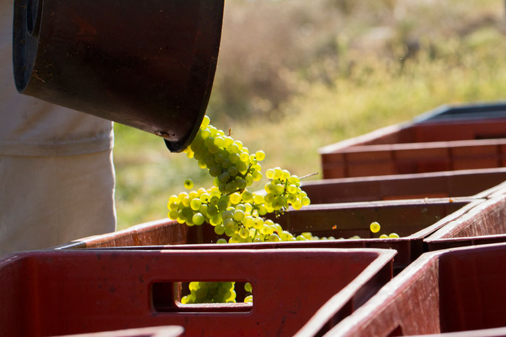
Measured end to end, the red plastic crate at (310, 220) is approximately 0.6m.
